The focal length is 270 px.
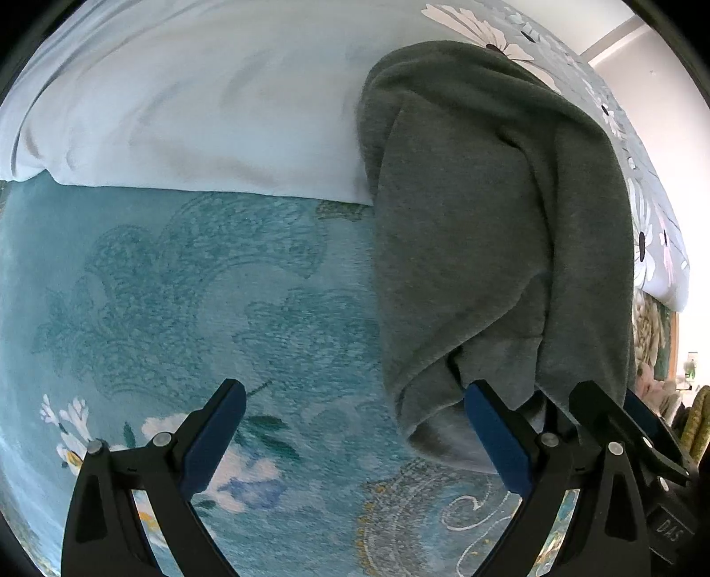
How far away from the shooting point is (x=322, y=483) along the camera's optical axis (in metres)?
0.166

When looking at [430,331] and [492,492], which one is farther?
[492,492]

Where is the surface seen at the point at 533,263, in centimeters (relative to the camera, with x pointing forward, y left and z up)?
(12.7, -9.8, 1.5)

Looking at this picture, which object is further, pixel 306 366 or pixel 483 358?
pixel 306 366

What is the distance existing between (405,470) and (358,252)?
0.178 meters

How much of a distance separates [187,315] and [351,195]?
0.455 ft

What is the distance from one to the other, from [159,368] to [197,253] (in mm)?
85

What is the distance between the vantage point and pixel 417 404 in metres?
0.143

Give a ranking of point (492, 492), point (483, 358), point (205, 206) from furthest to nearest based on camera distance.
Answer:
1. point (492, 492)
2. point (205, 206)
3. point (483, 358)

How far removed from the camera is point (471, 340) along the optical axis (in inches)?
5.41

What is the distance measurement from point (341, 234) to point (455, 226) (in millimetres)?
81

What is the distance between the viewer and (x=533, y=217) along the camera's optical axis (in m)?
0.129

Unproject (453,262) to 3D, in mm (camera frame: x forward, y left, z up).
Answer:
(136, -51, 14)

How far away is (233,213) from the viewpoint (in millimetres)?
169

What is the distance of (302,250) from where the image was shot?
7.24 inches

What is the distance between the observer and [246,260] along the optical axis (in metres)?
0.174

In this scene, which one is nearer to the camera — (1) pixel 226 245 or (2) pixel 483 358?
(2) pixel 483 358

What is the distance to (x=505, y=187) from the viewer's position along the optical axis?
0.130 metres

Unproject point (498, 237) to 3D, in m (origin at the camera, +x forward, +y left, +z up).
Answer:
(0.130, -0.076, 0.028)

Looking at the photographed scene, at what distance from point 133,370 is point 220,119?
0.178 meters

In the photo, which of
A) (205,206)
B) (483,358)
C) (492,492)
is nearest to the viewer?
(483,358)

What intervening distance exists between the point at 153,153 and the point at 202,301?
11.0cm

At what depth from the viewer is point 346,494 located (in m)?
0.169
